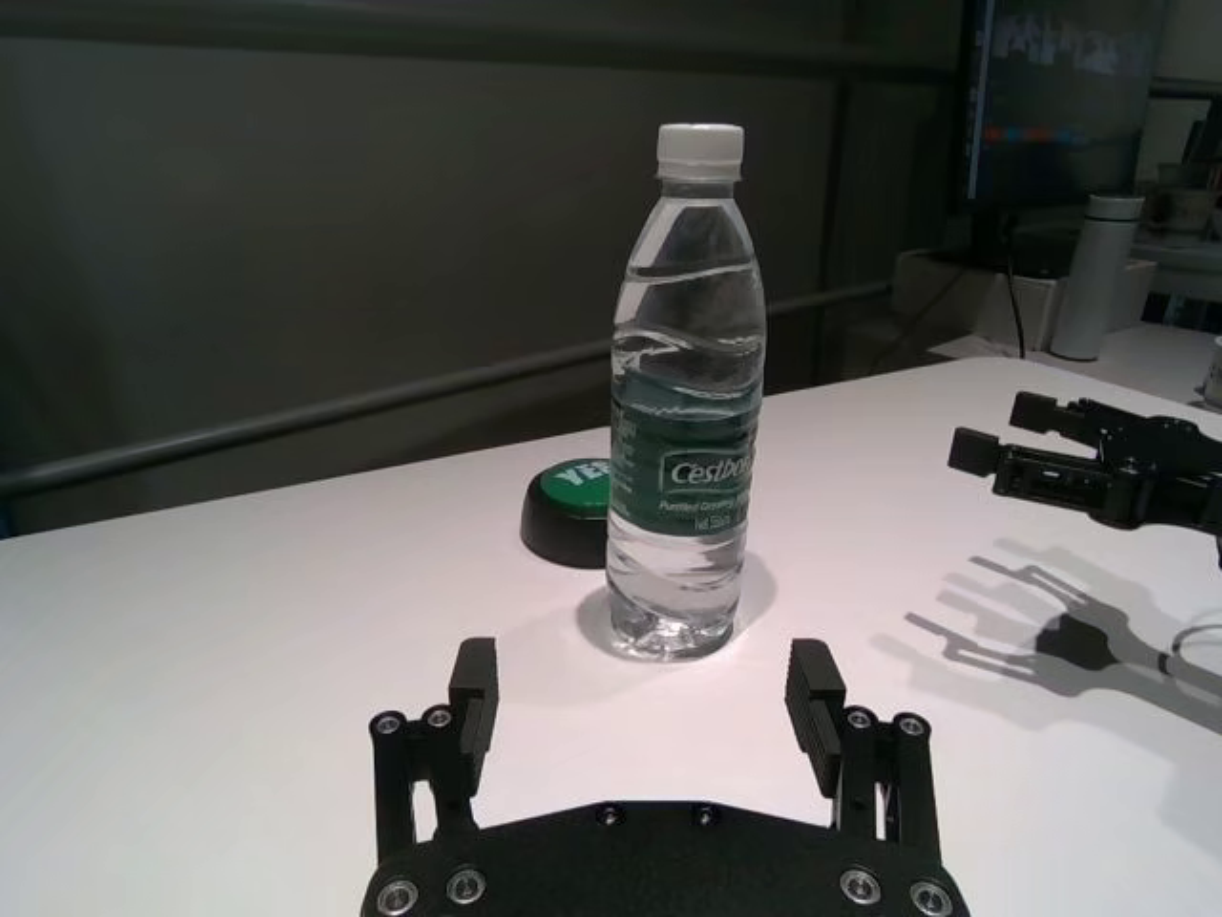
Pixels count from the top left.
* **est. length of the bottle:** 226 mm
* **object width the bottle:** 62 mm
* **depth reading for the bottle:** 297 mm
